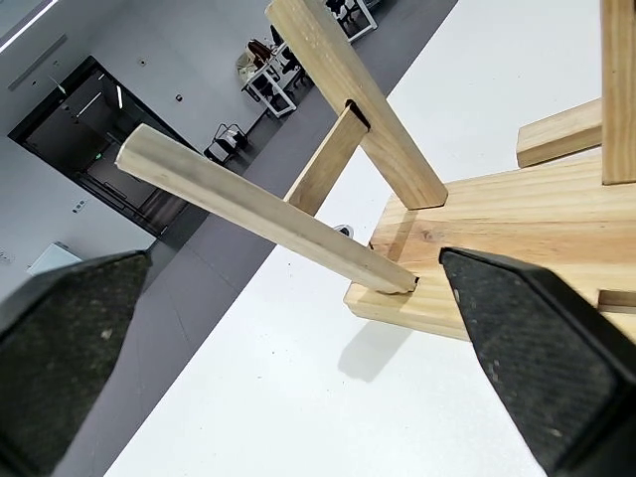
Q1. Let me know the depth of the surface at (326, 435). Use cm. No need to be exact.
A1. The surface at (326, 435) sits about 24 centimeters away.

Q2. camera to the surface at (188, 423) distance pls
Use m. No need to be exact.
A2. Approximately 0.37 meters.

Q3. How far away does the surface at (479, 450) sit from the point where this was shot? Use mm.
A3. The surface at (479, 450) sits about 167 millimeters away.

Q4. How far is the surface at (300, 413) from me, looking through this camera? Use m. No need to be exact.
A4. Looks like 0.27 meters.

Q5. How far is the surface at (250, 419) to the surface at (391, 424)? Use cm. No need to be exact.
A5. I get 16 centimeters.

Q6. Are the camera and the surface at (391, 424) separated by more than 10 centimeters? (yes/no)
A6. Yes.

